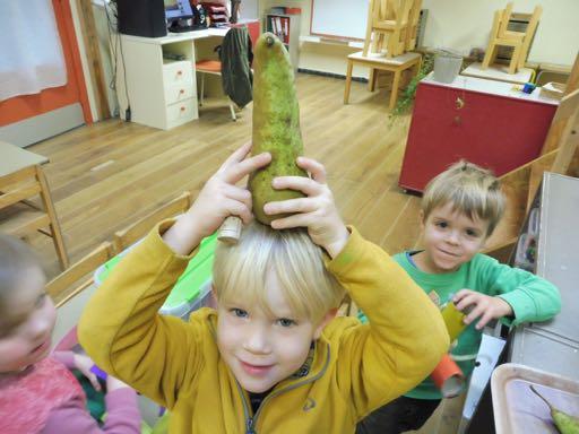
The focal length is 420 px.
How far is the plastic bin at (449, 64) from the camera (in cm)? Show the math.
Edges: (447, 49), (447, 83)
True span ≈ 25.1 cm
Span in pixels = 83 - 49 = 34 px
Distance from the camera = focal length * true span / span in pixels = 420 * 25.1 / 34 = 310.1 cm
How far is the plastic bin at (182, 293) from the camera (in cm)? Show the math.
Edges: (93, 281), (212, 271)
True span ≈ 38.5 cm
Span in pixels = sqrt((212 - 93)^2 + (281 - 271)^2) = 119 px
Distance from the camera = focal length * true span / span in pixels = 420 * 38.5 / 119 = 135.9 cm
